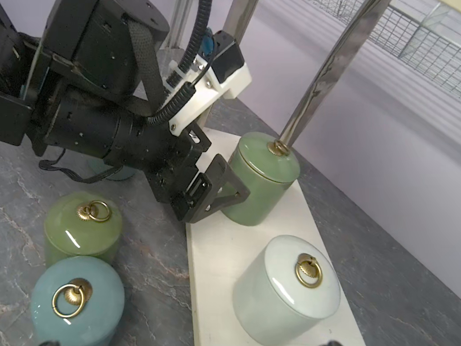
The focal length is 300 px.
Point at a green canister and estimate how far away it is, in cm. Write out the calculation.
Location: (82, 219)
Edges: (44, 230), (122, 225)
Size in the image = √((122 − 44)² + (230 − 225)²) = 78 px
Actual size ≈ 7.4 cm
Distance = focal length × actual size ÷ size in the image = 300 × 7.4 ÷ 78 = 28.5 cm
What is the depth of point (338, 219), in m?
0.586
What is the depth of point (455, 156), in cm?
50.6
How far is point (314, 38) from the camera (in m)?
0.605
